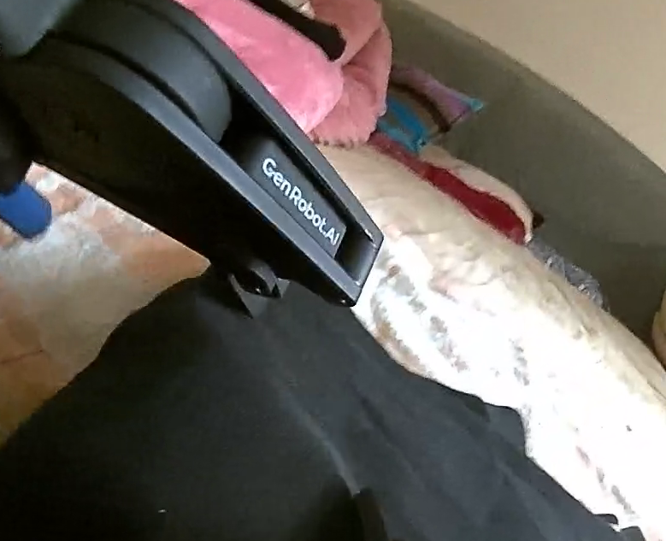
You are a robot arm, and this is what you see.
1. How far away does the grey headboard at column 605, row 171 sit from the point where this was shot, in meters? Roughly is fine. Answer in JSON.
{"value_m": 1.77}
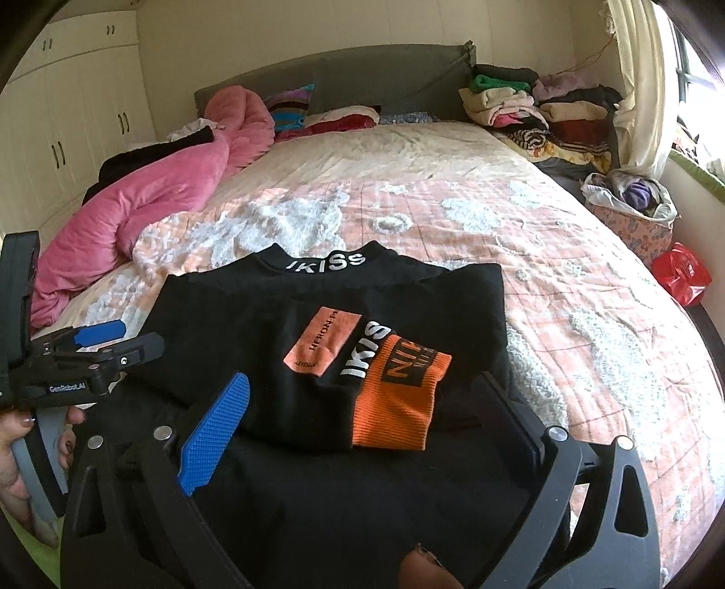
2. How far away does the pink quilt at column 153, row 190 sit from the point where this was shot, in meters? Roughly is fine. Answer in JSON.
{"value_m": 0.53}
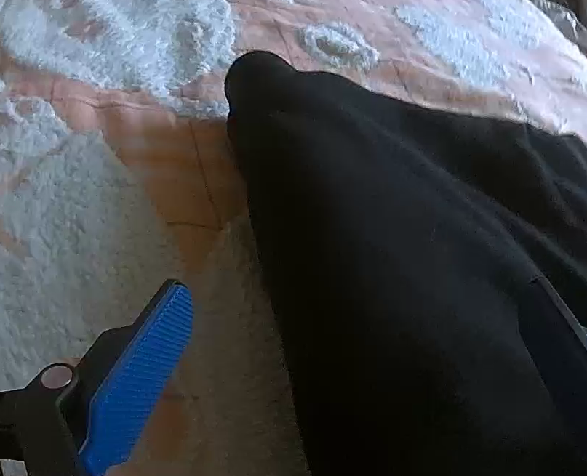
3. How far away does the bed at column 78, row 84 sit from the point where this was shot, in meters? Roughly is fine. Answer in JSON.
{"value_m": 0.22}
